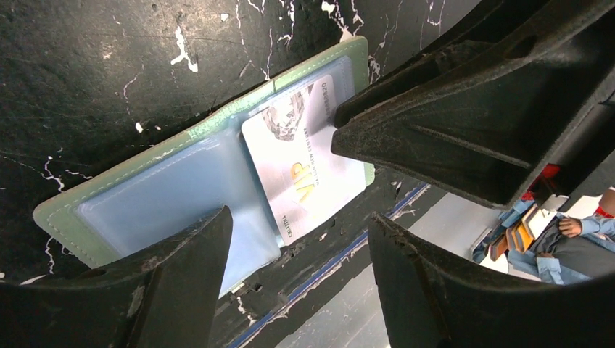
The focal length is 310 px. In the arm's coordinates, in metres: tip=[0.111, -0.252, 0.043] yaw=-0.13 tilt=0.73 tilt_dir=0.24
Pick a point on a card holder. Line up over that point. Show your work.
Card holder: at (129, 208)
Going straight down, the gripper lands at: (272, 193)
Gap right in the image ≈ -0.062 m
Gap up in the image ≈ 0.022 m, ignoring height (the point only appears below the landing spot because of the viewpoint)
Image right, in the arm's axes = (cos(yaw), sin(yaw)) = (cos(-0.13), sin(-0.13)) = (0.992, -0.130)
Image up, in the arm's axes = (-sin(yaw), cos(yaw)) = (0.130, 0.992)
Move = gap right × image right + gap up × image up = -0.062 × (0.992, -0.130) + 0.022 × (0.130, 0.992) = (-0.059, 0.030) m
Goal = tip + move = (0.111, -0.252) + (-0.059, 0.030) = (0.052, -0.222) m
Length of the move = √((-0.059)² + 0.030²) = 0.066 m
Already lined up (within 0.02 m)? 0.066 ≥ 0.02, so no
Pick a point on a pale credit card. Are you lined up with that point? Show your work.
Pale credit card: at (312, 180)
Going straight down, the gripper lands at: (272, 193)
Gap right in the image ≈ 0.027 m
Gap up in the image ≈ -0.004 m
Image right, in the arm's axes = (cos(yaw), sin(yaw)) = (cos(-0.13), sin(-0.13)) = (0.992, -0.130)
Image up, in the arm's axes = (-sin(yaw), cos(yaw)) = (0.130, 0.992)
Move = gap right × image right + gap up × image up = 0.027 × (0.992, -0.130) + (-0.004) × (0.130, 0.992) = (0.026, -0.007) m
Goal = tip + move = (0.111, -0.252) + (0.026, -0.007) = (0.137, -0.259) m
Length of the move = √(0.026² + (-0.007)²) = 0.027 m
Lined up (within 0.02 m)? 0.027 ≥ 0.02, so no
